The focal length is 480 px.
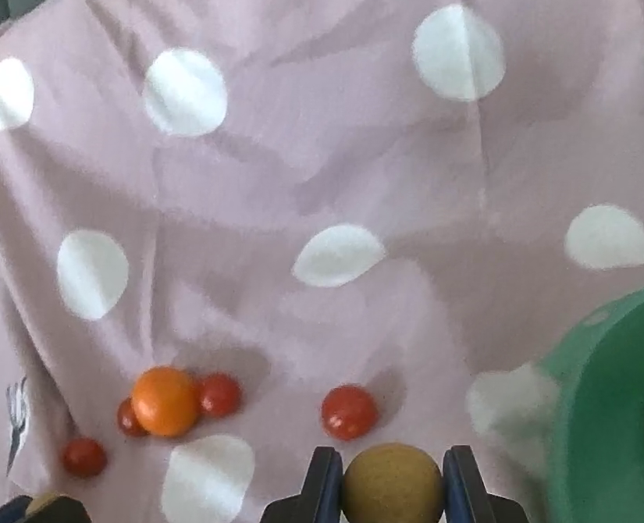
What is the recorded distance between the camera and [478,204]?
0.35m

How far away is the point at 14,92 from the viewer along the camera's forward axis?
1.155 feet

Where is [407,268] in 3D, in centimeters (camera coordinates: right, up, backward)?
(5.5, -0.4, -30.8)

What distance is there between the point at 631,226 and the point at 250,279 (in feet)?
0.95

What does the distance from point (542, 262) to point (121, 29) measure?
36.6 centimetres

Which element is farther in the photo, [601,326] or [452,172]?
[452,172]

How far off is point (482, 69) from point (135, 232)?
28.5 cm

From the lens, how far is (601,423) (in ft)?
0.55

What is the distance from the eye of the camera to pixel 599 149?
1.082ft

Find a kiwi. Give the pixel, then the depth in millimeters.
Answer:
(393, 494), 96 millimeters

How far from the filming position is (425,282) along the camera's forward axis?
0.29m

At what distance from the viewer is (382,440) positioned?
0.24 metres

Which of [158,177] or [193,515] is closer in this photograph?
[193,515]

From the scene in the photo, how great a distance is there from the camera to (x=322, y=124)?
33.7 cm

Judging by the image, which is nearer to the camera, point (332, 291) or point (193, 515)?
point (193, 515)

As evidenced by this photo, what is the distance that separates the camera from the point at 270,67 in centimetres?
32.2

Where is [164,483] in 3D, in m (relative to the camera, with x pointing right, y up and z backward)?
(-0.102, -0.131, -0.264)

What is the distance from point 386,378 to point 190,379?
0.13 meters
